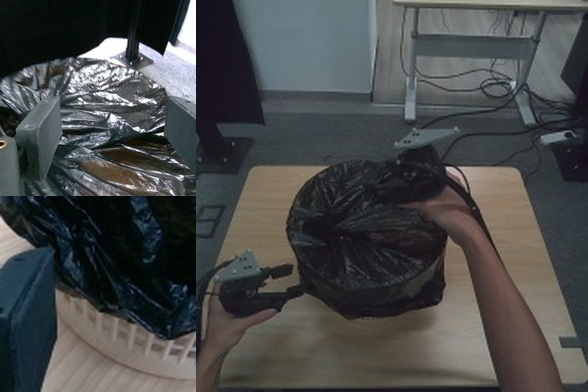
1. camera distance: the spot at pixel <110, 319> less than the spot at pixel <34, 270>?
no
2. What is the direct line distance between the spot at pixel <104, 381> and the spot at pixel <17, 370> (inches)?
about 6.1 in
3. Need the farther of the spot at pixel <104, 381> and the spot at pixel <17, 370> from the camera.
the spot at pixel <104, 381>
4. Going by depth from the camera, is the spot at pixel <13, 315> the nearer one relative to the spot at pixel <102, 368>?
yes
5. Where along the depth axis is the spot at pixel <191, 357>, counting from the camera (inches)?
about 8.3 in
